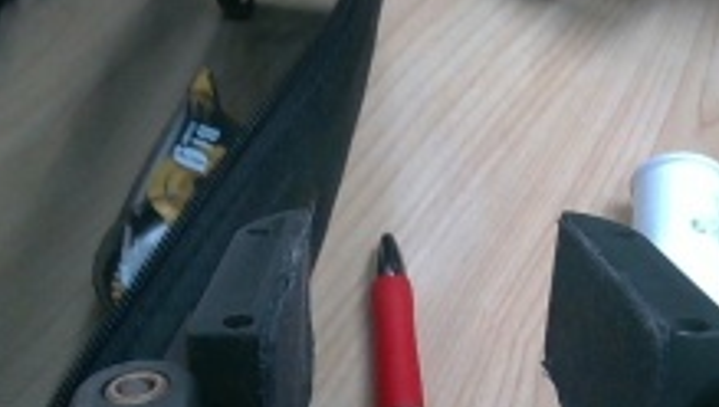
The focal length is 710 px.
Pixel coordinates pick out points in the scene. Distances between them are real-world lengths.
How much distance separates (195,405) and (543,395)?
13.2cm

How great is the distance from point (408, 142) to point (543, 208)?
0.157 feet

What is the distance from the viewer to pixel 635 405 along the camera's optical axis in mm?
77

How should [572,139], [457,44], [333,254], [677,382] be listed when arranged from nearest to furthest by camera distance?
[677,382] → [333,254] → [572,139] → [457,44]

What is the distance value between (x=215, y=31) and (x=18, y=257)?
108 millimetres

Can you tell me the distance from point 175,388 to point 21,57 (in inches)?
4.93

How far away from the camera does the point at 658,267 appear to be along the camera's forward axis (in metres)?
0.09

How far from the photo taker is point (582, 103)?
24.3 cm

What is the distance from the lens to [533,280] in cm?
20.2

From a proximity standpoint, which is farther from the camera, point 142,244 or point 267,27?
point 267,27

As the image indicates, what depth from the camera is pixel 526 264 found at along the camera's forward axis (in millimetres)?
205

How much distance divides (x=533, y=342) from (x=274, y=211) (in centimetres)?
9.2

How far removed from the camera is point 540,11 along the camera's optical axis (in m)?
0.27

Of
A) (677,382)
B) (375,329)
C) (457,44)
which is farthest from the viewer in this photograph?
(457,44)

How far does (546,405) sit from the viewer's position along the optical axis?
0.589 ft

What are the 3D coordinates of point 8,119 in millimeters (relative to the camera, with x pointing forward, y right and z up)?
(166, -81, 19)

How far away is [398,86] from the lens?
0.813 ft

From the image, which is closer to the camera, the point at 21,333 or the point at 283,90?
the point at 283,90

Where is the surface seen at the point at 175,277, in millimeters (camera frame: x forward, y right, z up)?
(120, -31, -13)

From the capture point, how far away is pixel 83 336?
7.49 inches

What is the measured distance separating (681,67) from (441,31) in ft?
0.28

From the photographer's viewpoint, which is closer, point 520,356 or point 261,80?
point 520,356

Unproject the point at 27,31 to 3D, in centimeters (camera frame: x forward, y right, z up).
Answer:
(16.8, -7.7, 4.0)
